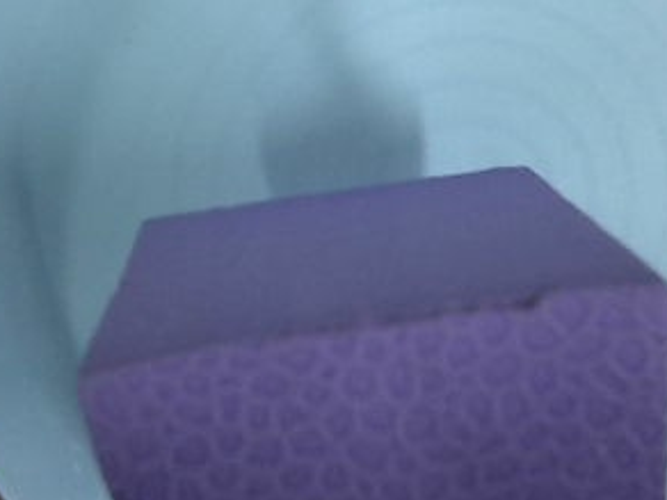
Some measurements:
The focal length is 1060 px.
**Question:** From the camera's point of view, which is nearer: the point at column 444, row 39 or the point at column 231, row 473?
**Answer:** the point at column 231, row 473

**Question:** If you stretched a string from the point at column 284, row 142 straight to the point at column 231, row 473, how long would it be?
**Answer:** roughly 8.8 cm

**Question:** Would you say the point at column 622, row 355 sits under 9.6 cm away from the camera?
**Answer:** no

